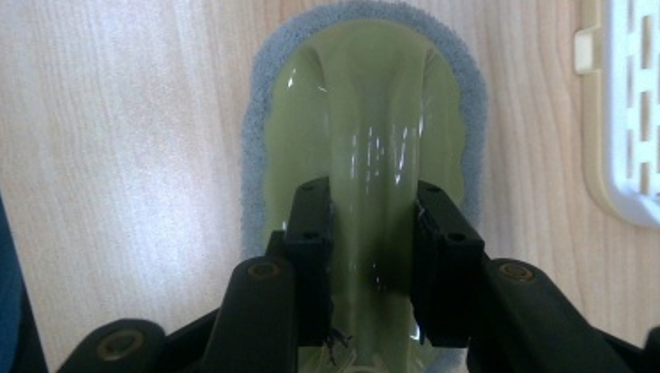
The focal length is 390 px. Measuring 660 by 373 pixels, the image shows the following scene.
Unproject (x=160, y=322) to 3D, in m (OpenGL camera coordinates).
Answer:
(-0.075, -0.060, -0.167)

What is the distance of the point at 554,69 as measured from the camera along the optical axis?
0.177 metres

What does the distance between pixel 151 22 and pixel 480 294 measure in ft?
0.499

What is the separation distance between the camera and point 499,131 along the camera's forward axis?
0.177 metres

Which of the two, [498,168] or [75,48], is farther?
[498,168]

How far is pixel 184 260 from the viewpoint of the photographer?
0.541 feet

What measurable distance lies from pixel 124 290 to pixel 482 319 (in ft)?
0.490

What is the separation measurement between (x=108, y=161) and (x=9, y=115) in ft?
0.129

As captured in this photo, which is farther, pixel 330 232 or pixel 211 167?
pixel 211 167

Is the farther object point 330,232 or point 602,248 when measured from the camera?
point 602,248

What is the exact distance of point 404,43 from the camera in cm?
9.1

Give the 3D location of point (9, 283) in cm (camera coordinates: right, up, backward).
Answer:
(-16.4, -5.0, -19.4)

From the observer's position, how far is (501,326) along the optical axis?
6.3 cm

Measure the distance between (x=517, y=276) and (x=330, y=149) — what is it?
0.046m

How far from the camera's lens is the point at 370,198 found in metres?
0.087

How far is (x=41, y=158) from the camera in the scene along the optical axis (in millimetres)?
152

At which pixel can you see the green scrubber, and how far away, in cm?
[365, 149], 8.7 cm

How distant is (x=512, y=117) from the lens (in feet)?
0.582
